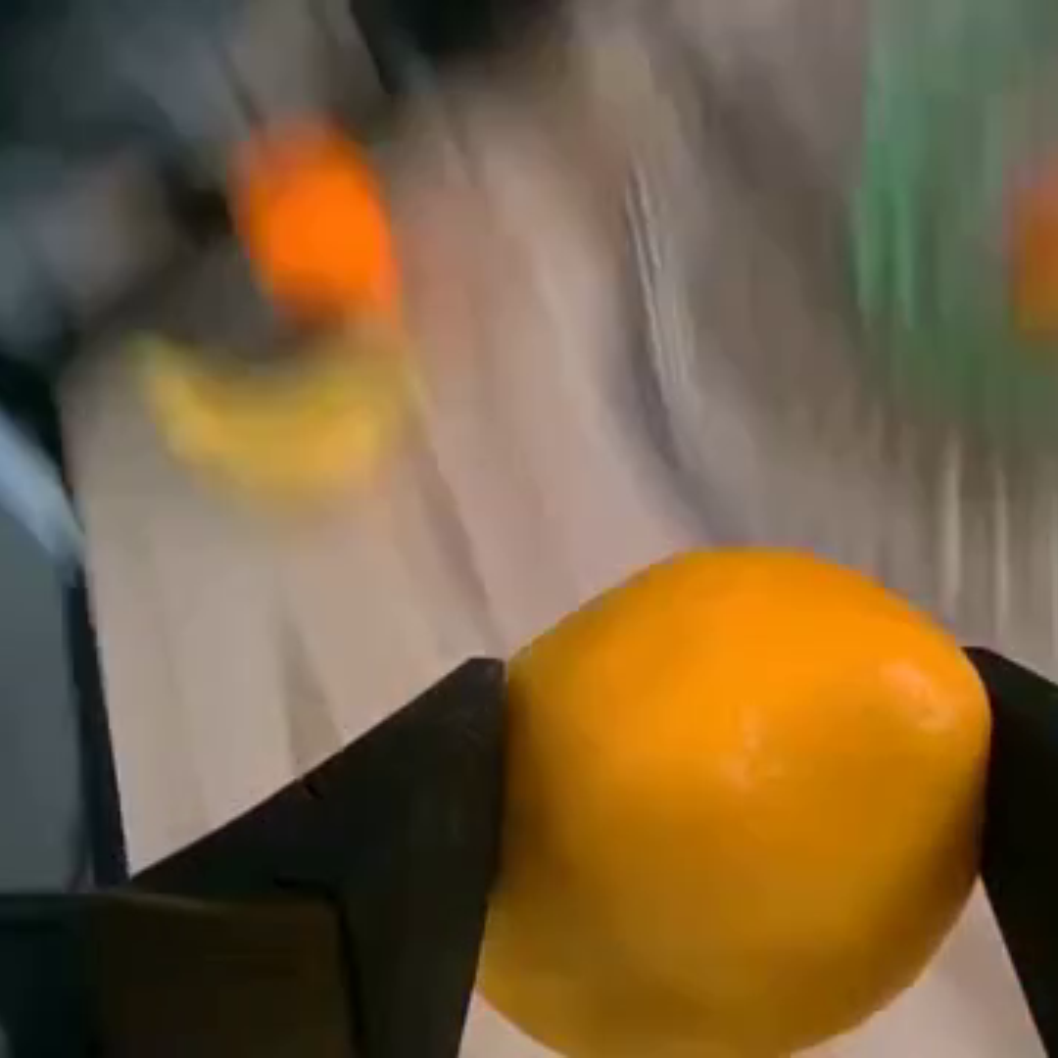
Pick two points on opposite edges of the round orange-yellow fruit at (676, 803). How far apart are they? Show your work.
True span ≈ 4.6 cm
Endpoints: (504, 788), (978, 831)
Span in pixels = √((978 - 504)² + (831 - 788)²) = 476 px
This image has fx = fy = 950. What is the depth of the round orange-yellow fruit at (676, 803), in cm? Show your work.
Depth = focal length × true span / span in pixels = 950 × 4.6 / 476 = 9.2 cm
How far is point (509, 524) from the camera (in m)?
0.432
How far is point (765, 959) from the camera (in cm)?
8.4
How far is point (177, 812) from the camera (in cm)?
45.6
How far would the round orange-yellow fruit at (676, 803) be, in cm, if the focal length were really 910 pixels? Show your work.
Depth = focal length × true span / span in pixels = 910 × 4.6 / 476 = 8.8 cm
